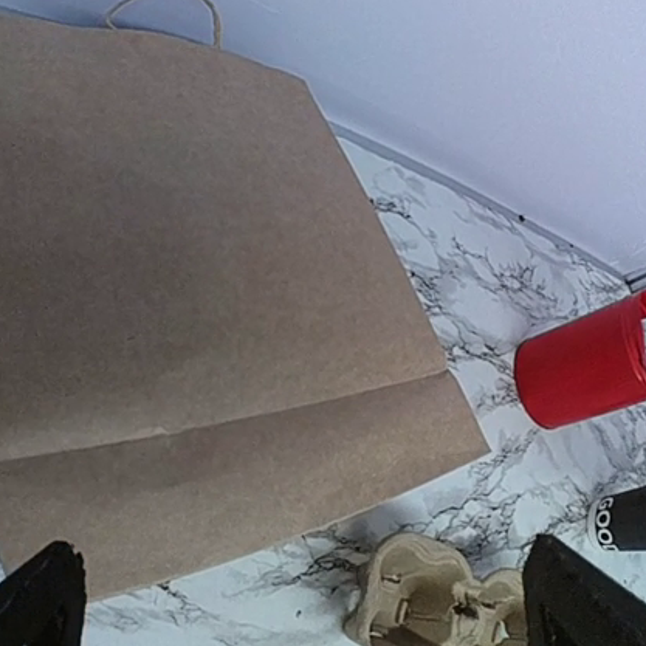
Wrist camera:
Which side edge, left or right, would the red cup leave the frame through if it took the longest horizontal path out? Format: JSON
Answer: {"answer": "left"}
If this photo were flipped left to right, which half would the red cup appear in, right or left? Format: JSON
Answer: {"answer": "left"}
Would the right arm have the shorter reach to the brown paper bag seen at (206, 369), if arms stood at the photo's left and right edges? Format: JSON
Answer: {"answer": "no"}
